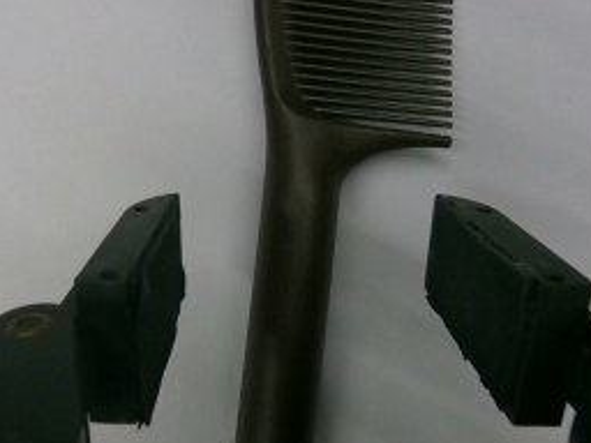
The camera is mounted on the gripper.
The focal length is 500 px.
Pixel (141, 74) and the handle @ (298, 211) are 6 cm apart.
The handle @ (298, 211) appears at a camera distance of 12 cm.
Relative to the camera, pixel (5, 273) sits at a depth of 13 cm.
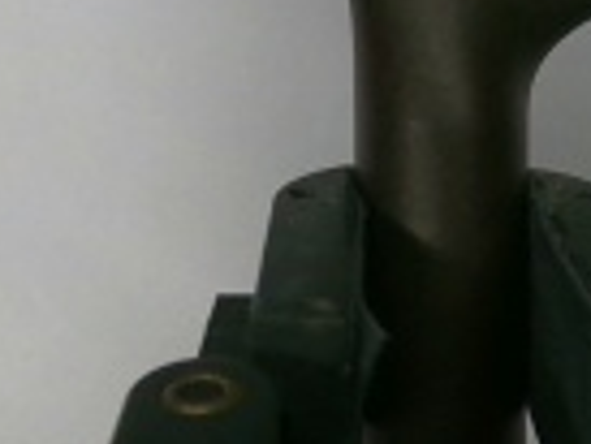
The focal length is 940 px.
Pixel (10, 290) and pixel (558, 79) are 10 cm apart.
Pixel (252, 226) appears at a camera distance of 16 cm.
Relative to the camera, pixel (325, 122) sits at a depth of 16 cm.
